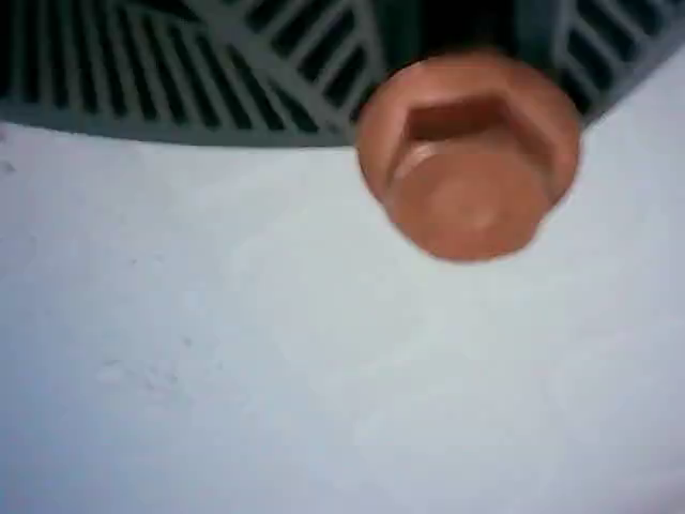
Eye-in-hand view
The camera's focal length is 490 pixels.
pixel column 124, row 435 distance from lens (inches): 8.0
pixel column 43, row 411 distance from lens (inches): 7.8
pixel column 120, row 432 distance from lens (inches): 8.0
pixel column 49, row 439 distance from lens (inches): 7.7
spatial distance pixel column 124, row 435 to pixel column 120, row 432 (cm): 0.2
